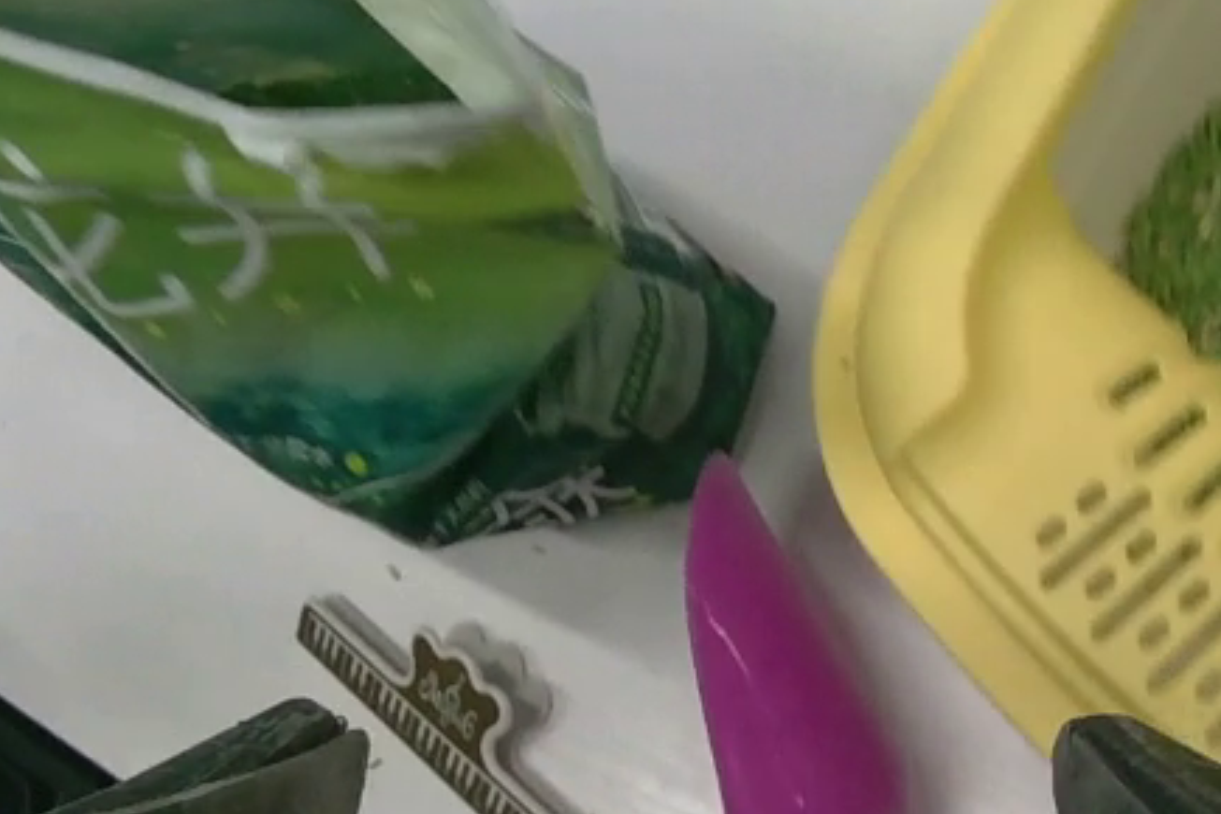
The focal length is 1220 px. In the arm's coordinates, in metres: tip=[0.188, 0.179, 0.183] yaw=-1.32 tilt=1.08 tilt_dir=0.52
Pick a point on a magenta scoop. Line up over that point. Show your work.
Magenta scoop: pixel (795, 734)
Where the gripper would land: (1020, 739)
Gap right in the picture ≈ -0.041 m
Gap up in the picture ≈ 0.000 m
Picture right, in the arm's axes = (cos(yaw), sin(yaw)) = (cos(-1.32), sin(-1.32)) = (0.248, -0.969)
Picture up, in the arm's axes = (-sin(yaw), cos(yaw)) = (0.969, 0.248)
Move = gap right · picture right + gap up · picture up = -0.041 · (0.248, -0.969) + 0.000 · (0.969, 0.248) = (-0.010, 0.040) m
Goal = tip + move = (0.188, 0.179) + (-0.010, 0.040) = (0.178, 0.219) m
Length of the move = √((-0.010)² + 0.040²) = 0.041 m
Lined up before the move (within 0.02 m)? 0.041 ≥ 0.02, so no
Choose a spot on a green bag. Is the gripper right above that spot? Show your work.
Green bag: pixel (214, 102)
Where the gripper would land: (1020, 739)
Gap right in the picture ≈ -0.077 m
Gap up in the picture ≈ 0.092 m
Picture right, in the arm's axes = (cos(yaw), sin(yaw)) = (cos(-1.32), sin(-1.32)) = (0.248, -0.969)
Picture up, in the arm's axes = (-sin(yaw), cos(yaw)) = (0.969, 0.248)
Move = gap right · picture right + gap up · picture up = -0.077 · (0.248, -0.969) + 0.092 · (0.969, 0.248) = (0.070, 0.097) m
Goal = tip + move = (0.188, 0.179) + (0.070, 0.097) = (0.258, 0.276) m
Length of the move = √(0.070² + 0.097²) = 0.120 m
Lined up (within 0.02 m)? 0.120 ≥ 0.02, so no
